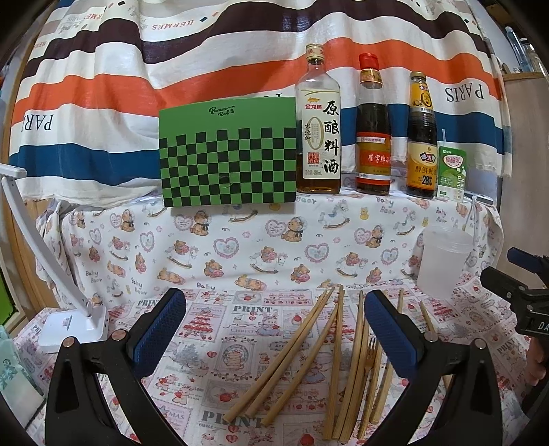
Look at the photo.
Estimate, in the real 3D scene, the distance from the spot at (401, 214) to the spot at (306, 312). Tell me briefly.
About 8.3 inches apart.

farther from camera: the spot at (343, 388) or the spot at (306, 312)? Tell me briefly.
My answer is the spot at (306, 312).

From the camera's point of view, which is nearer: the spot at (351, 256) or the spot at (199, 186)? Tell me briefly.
It looks like the spot at (199, 186) is nearer.

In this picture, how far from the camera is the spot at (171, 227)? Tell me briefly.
I'd estimate 11.1 inches.

